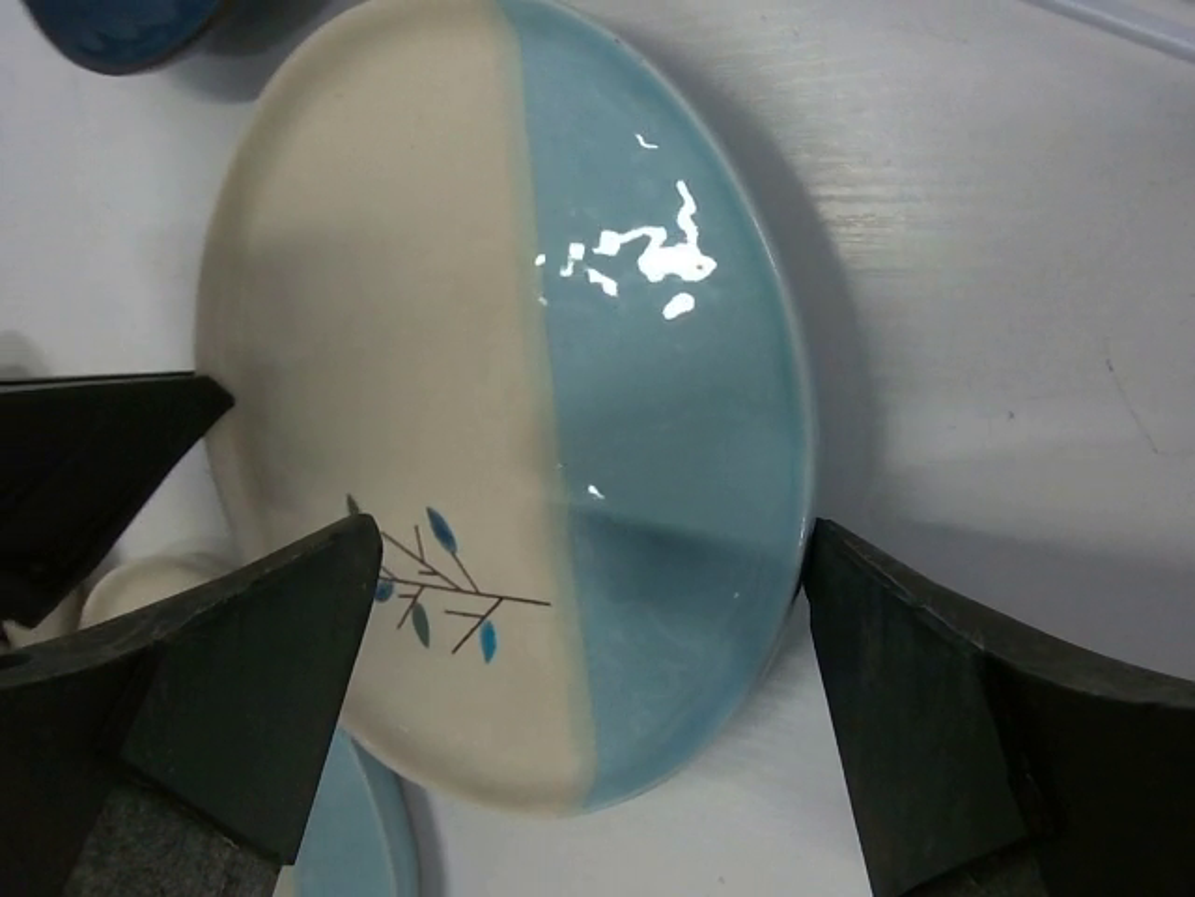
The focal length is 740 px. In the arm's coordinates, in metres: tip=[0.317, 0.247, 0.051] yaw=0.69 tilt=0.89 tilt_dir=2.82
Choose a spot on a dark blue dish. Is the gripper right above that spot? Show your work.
Dark blue dish: pixel (105, 36)
Spot straight below the gripper: (647, 511)
Error right in the picture ~ -0.168 m
Error up in the picture ~ 0.127 m
Picture right, in the arm's axes = (cos(yaw), sin(yaw)) = (cos(0.69), sin(0.69)) = (0.771, 0.637)
Picture up, in the arm's axes = (-sin(yaw), cos(yaw)) = (-0.637, 0.771)
Move = error right * picture right + error up * picture up = -0.168 * (0.771, 0.637) + 0.127 * (-0.637, 0.771) = (-0.210, -0.009) m
Target = tip + move = (0.317, 0.247) + (-0.210, -0.009) = (0.107, 0.238) m
Distance to move = sqrt((-0.210)**2 + (-0.009)**2) = 0.210 m
Lined up (within 0.02 m)? 0.210 >= 0.02, so no
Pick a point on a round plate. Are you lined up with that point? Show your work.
Round plate: pixel (499, 327)
Spot straight below the gripper: (647, 511)
Error right in the picture ~ -0.040 m
Error up in the picture ~ 0.041 m
Picture right, in the arm's axes = (cos(yaw), sin(yaw)) = (cos(0.69), sin(0.69)) = (0.771, 0.637)
Picture up, in the arm's axes = (-sin(yaw), cos(yaw)) = (-0.637, 0.771)
Move = error right * picture right + error up * picture up = -0.040 * (0.771, 0.637) + 0.041 * (-0.637, 0.771) = (-0.057, 0.006) m
Target = tip + move = (0.317, 0.247) + (-0.057, 0.006) = (0.260, 0.253) m
Distance to move = sqrt((-0.057)**2 + 0.006**2) = 0.057 m
Lined up (within 0.02 m)? 0.057 >= 0.02, so no
